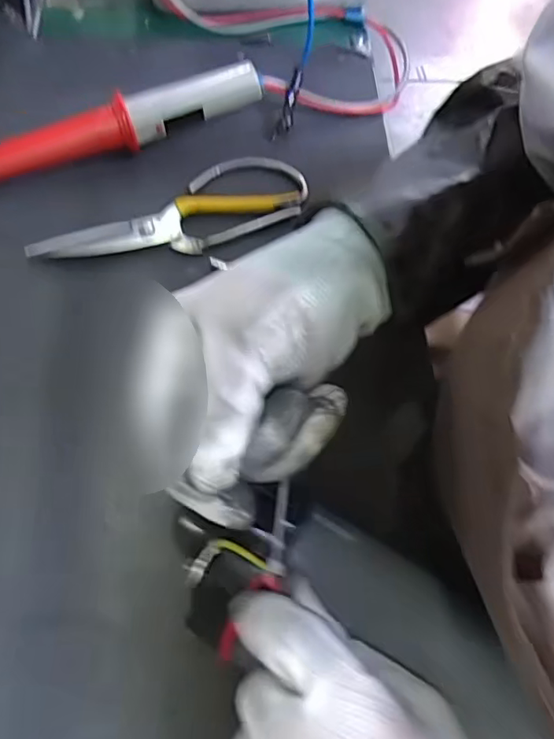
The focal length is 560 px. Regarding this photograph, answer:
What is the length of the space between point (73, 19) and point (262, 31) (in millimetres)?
173

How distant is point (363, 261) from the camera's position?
0.245 meters

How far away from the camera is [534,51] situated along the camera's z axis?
18.7 cm

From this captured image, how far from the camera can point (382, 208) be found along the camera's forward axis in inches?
9.80

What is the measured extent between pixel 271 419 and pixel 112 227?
0.236 metres

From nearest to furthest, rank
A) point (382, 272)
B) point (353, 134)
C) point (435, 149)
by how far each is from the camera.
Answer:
point (382, 272) < point (435, 149) < point (353, 134)

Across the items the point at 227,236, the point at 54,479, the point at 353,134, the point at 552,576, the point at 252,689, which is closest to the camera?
the point at 552,576

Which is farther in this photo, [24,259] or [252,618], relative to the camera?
[24,259]

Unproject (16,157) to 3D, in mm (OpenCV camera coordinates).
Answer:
(-186, -151, 383)

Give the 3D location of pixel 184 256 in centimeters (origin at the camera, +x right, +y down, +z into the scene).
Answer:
(-6.6, -8.1, 39.0)

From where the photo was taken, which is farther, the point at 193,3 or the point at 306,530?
the point at 193,3

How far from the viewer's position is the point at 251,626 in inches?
8.53

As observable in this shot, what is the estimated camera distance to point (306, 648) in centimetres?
19.8

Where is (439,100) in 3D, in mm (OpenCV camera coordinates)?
(456, -759, 1533)

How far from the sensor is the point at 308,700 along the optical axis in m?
0.193

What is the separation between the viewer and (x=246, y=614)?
22.4 centimetres

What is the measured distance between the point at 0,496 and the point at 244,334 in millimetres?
212

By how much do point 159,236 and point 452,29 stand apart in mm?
1644

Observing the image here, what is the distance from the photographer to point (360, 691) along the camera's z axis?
191 mm

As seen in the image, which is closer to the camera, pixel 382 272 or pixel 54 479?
pixel 382 272

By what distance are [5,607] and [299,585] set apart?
173 mm

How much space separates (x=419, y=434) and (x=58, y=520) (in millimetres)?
221

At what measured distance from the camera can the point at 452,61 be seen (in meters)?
1.644
